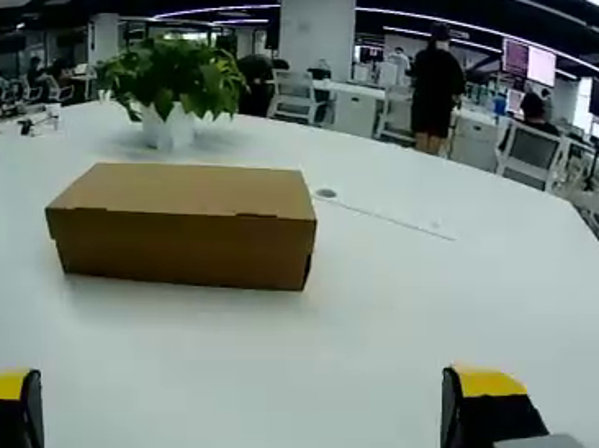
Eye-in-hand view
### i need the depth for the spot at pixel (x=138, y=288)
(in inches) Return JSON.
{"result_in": 13.7}

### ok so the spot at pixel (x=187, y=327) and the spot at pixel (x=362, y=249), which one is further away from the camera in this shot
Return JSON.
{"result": "spot at pixel (x=362, y=249)"}

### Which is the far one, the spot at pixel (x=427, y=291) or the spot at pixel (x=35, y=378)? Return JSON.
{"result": "spot at pixel (x=427, y=291)"}

